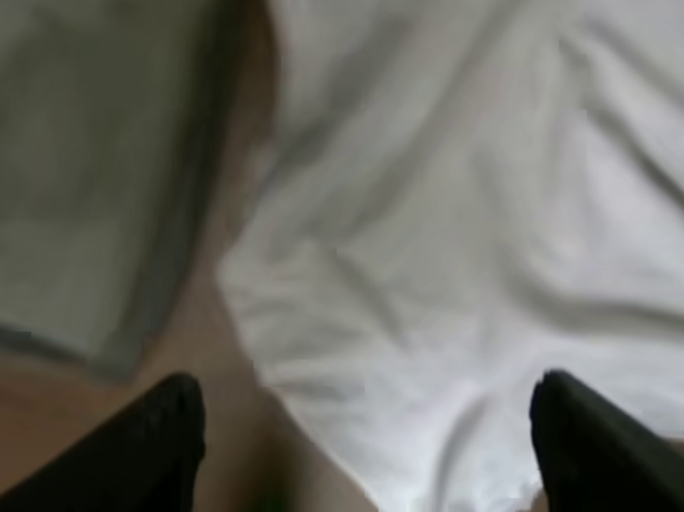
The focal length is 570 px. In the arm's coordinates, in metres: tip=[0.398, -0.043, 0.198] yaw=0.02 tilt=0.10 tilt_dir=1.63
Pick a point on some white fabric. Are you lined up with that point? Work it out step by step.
White fabric: pixel (591, 188)
Where the gripper would land: (368, 123)
Offset right in the image ≈ 0.119 m
Offset up in the image ≈ -0.032 m
Image right, in the arm's axes = (cos(yaw), sin(yaw)) = (cos(0.02), sin(0.02)) = (1.000, 0.020)
Image up, in the arm's axes = (-sin(yaw), cos(yaw)) = (-0.020, 1.000)
Move = offset right × image right + offset up × image up = 0.119 × (1.000, 0.020) + (-0.032) × (-0.020, 1.000) = (0.120, -0.030) m
New position = tip + move = (0.398, -0.043) + (0.120, -0.030) = (0.518, -0.073) m
Distance to move = √(0.120² + (-0.030)²) = 0.124 m
Lined up (within 0.02 m)? 0.124 ≥ 0.02, so no
